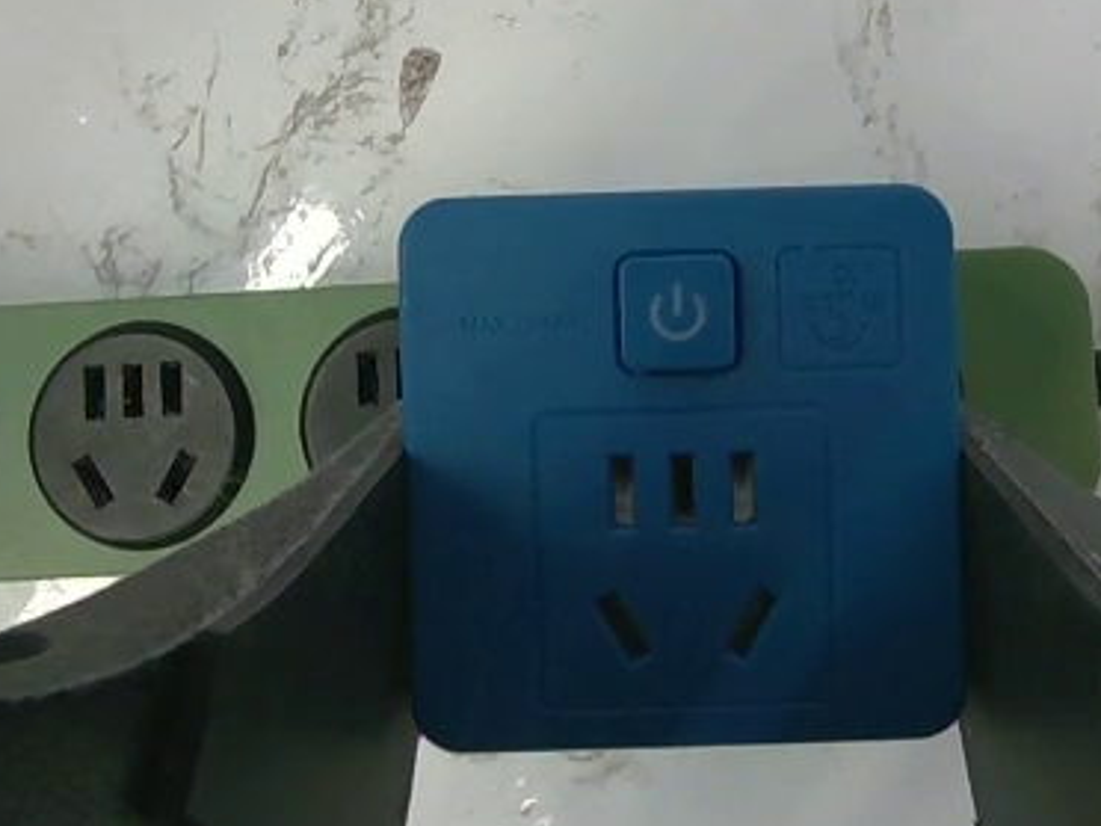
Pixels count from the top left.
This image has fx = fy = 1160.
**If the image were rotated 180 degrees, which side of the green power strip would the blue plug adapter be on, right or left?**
Right.

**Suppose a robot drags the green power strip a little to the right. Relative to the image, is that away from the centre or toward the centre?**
Away from the centre.

